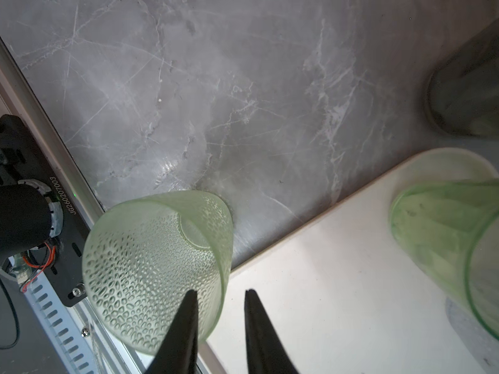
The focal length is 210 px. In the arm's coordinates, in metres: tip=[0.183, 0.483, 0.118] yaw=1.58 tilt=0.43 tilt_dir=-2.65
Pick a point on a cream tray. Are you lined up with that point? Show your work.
Cream tray: at (337, 275)
Going straight down, the gripper lands at: (245, 229)
Gap right in the picture ≈ 0.079 m
Gap up in the picture ≈ -0.032 m
Picture right, in the arm's axes = (cos(yaw), sin(yaw)) = (cos(1.58), sin(1.58)) = (-0.009, 1.000)
Picture up, in the arm's axes = (-sin(yaw), cos(yaw)) = (-1.000, -0.009)
Move = gap right * picture right + gap up * picture up = 0.079 * (-0.009, 1.000) + (-0.032) * (-1.000, -0.009) = (0.031, 0.079) m
Goal = tip + move = (0.183, 0.483) + (0.031, 0.079) = (0.214, 0.562) m
Length of the move = sqrt(0.031^2 + 0.079^2) = 0.085 m
Lined up (within 0.02 m)? 0.085 >= 0.02, so no
